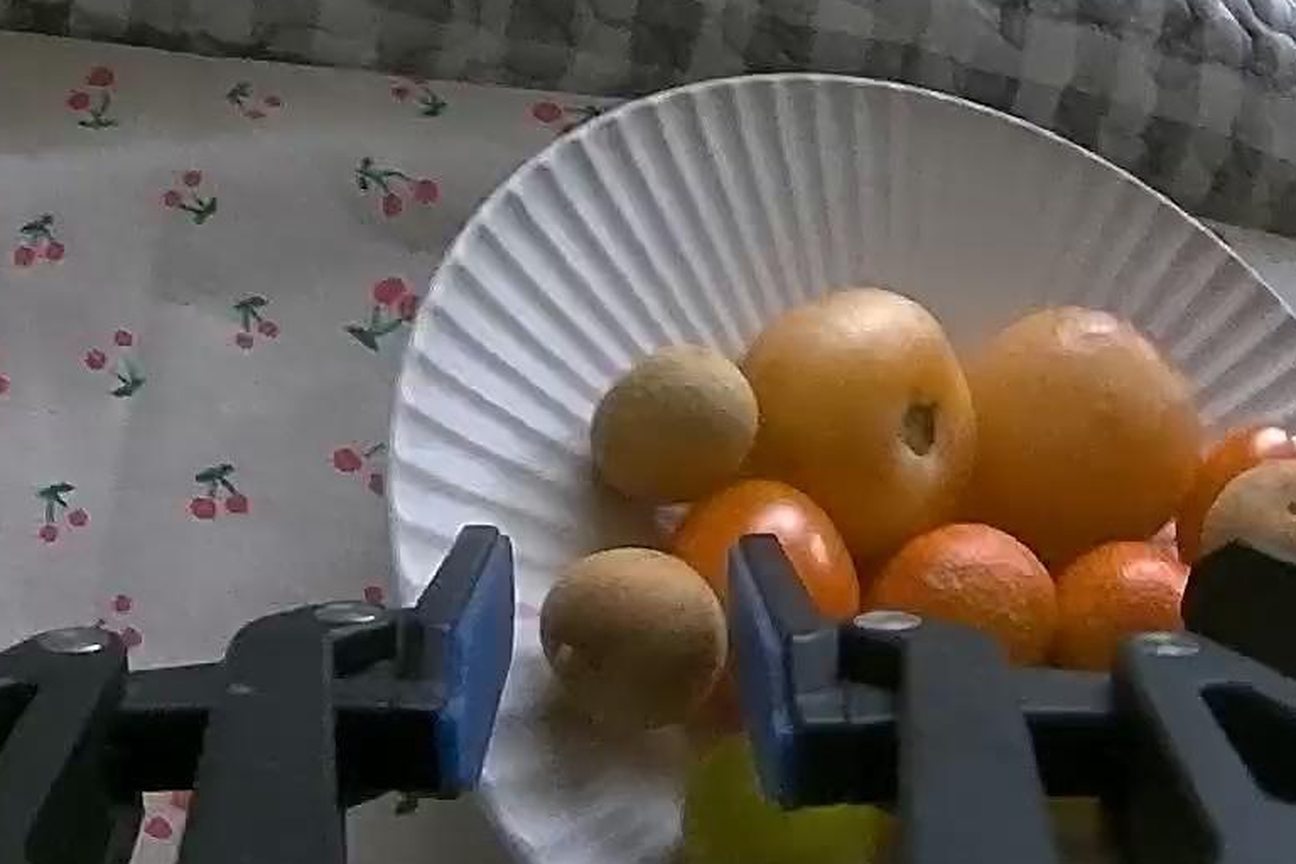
is a 0.01 meters opening between the fingers wide enough for the small yellow-green round fruit near (672, 431)? Yes or no?
No

To bring the small yellow-green round fruit near (672, 431) over to the ribbed white plate near (719, 203), does the robot need to move it down or up in the image?
up

